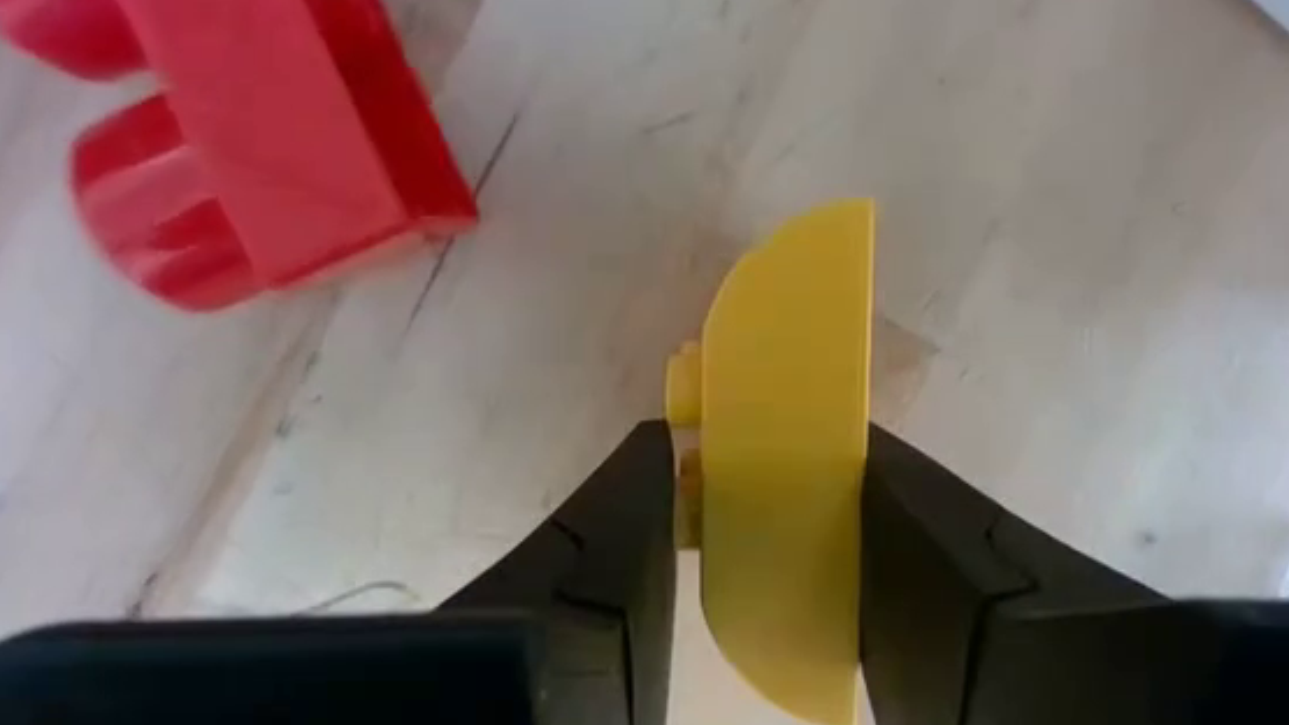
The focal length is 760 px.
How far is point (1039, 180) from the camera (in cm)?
12.6
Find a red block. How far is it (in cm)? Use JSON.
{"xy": [268, 173], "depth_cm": 7.9}
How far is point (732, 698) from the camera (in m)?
0.127
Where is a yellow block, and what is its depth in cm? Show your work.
Location: (779, 363)
Opposite edges: (757, 688), (774, 235)
Size in pixels = sqrt((774 - 757)^2 + (688 - 235)^2) = 453 px
Actual size: about 5.3 cm
Distance = focal length * actual size / size in pixels = 760 * 5.3 / 453 = 8.9 cm
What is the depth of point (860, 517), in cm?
8.8
